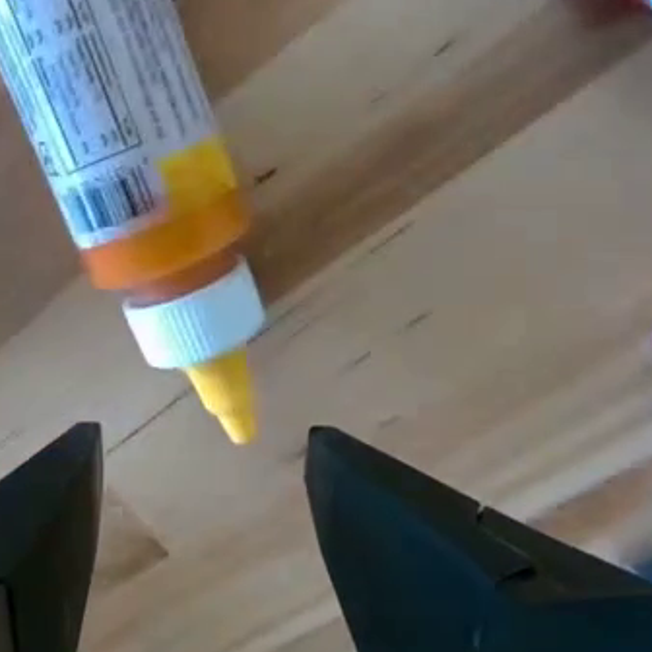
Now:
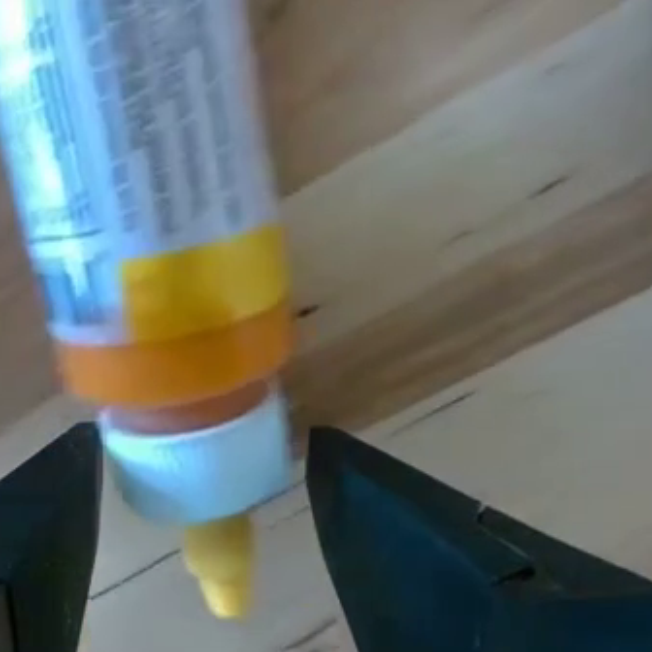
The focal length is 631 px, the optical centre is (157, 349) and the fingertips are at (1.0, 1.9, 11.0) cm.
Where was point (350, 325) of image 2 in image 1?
[300, 183]
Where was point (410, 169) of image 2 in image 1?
[328, 50]
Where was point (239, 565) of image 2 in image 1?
[242, 396]
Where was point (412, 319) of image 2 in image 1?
[351, 170]
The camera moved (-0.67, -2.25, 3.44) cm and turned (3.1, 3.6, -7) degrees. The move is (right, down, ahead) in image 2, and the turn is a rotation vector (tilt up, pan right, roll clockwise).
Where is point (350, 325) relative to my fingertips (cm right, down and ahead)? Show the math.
Match in image 1: (300, 183)
Lens distortion: small
Corrected for the turn = (300, 183) rotated by (-3.1, -3.6, 7) degrees = (274, 237)
Disparity in y = 237 - 325 = -88 px
Pixels from centre = 237 - 349 = -112 px
Depth = (focal length * move down - pixels from centre * move ahead) / disparity = (631 * (-2.25) - (-112) * 3.44) / (-88) = (-1419.75 - (-385.28)) / (-88) = -1034.47 / (-88) = 11.8 cm
Right of the camera = (x - centre x) * depth / focal length = (350 - 157) * 11.8 / 631 = 3.6 cm
Down from the camera = (y - centre y) * depth / focal length = (325 - 349) * 11.8 / 631 = -0.4 cm
Offset = (right, down, depth) - fingertips = (3.6, -0.4, 11.8) - (1.0, 1.9, 11.0) = (2.6, -2.3, 0.8) cm
Between the fingers? no
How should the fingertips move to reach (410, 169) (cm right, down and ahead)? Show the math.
Match in image 1: (328, 50)
Lens distortion: small
Corrected for the turn = (328, 50) rotated by (-3.1, -3.6, 7) degrees = (314, 115)
Disparity in x = 314 - 410 = -96 px
Pixels from centre = 314 - 157 = 157 px
Depth = (focal length * move right - pixels from centre * move ahead) / disparity = (631 * (-0.67) - 157 * 3.44) / (-96) = (-422.77 - 540.08) / (-96) = -962.85 / (-96) = 10.0 cm
Right of the camera = (x - centre x) * depth / focal length = (410 - 157) * 10.0 / 631 = 4.0 cm
Down from the camera = (y - centre y) * depth / focal length = (169 - 349) * 10.0 / 631 = -2.9 cm
Offset = (right, down, depth) - fingertips = (4.0, -2.9, 10.0) - (1.0, 1.9, 11.0) = (3.0, -4.8, -1.0) cm
Between the fingers? no
